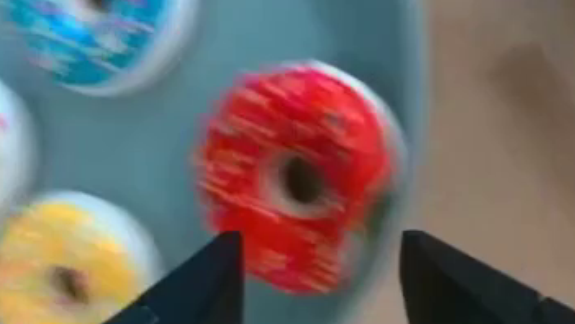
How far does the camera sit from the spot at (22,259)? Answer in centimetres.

13.3 centimetres

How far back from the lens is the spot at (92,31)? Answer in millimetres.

126 millimetres

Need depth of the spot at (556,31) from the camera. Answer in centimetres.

11.7 centimetres

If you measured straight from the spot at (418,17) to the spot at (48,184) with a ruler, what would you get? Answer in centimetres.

11.0 centimetres

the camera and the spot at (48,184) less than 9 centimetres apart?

no

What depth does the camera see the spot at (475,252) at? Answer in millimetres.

126 millimetres

